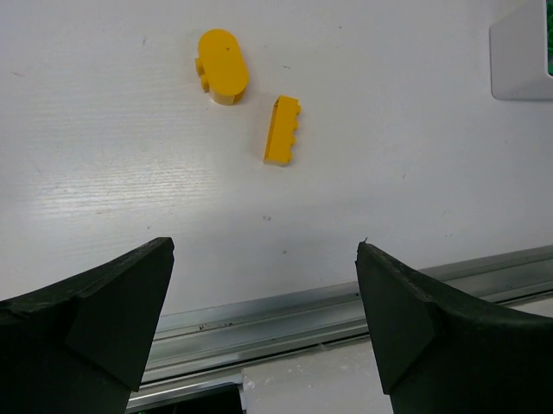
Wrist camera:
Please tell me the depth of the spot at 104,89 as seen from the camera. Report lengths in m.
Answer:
0.321m
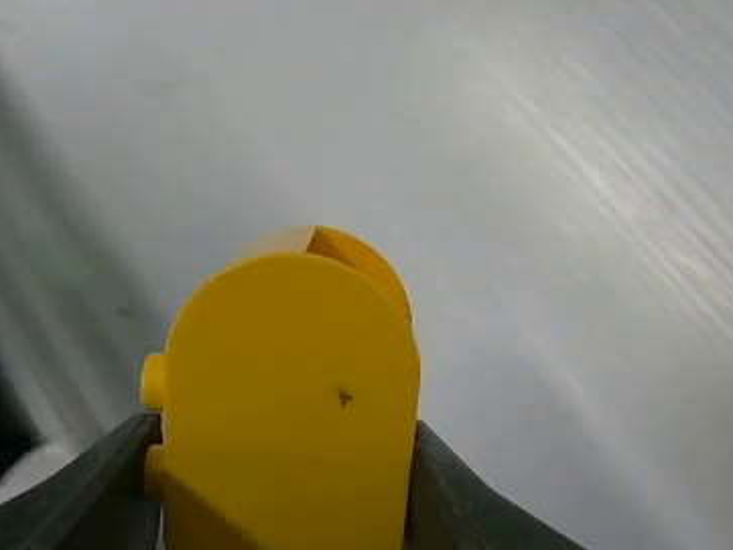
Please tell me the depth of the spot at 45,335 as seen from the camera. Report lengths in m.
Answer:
0.354m
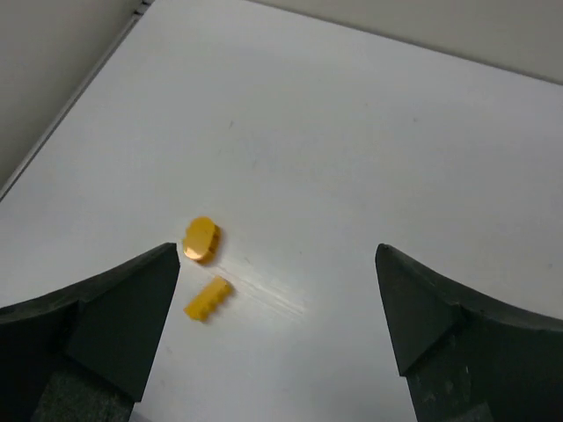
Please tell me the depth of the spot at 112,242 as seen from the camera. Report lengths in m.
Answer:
0.525m
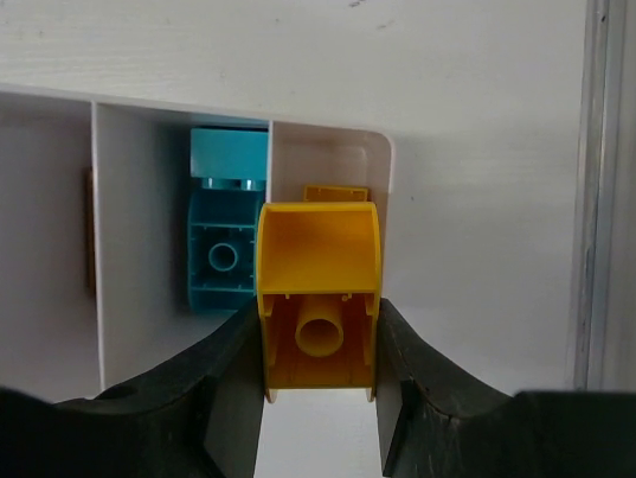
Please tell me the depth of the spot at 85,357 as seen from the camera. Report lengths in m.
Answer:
0.231m
